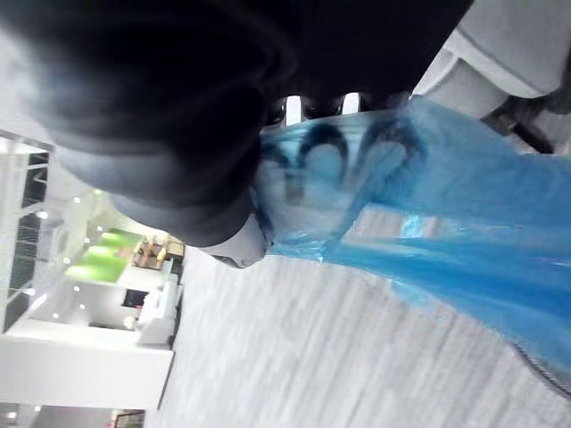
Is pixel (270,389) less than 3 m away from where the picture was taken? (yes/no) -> Yes.
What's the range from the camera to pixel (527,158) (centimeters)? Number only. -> 12.0
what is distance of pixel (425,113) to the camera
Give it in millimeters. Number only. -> 104
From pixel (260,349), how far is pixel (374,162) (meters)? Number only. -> 1.522
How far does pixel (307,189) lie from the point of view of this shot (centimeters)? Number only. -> 9.4
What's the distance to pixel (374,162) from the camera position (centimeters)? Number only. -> 8.8
